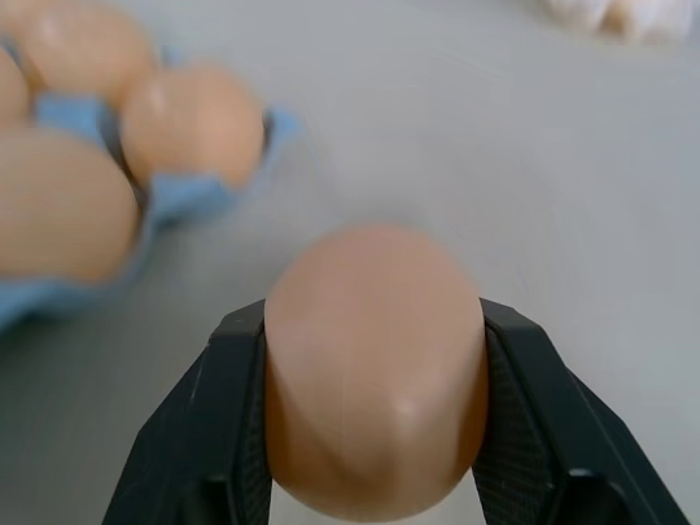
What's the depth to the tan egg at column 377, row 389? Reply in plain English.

The estimated depth of the tan egg at column 377, row 389 from the camera is 2.6 in.

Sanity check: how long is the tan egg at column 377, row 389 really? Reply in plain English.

The true length of the tan egg at column 377, row 389, not its pixel size, is 1.8 in.

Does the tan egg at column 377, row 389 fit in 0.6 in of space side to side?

No.

